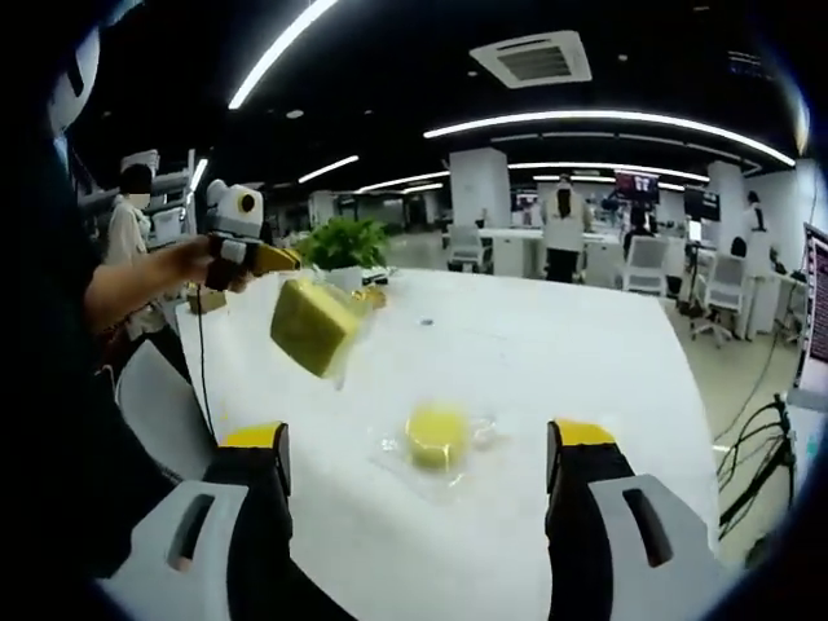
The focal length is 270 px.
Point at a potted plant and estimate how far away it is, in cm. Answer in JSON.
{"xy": [343, 246], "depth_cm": 99.2}
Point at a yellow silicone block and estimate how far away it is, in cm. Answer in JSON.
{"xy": [315, 329], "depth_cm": 24.1}
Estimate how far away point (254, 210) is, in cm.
30.7
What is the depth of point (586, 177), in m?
4.743
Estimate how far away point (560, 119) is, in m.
3.502
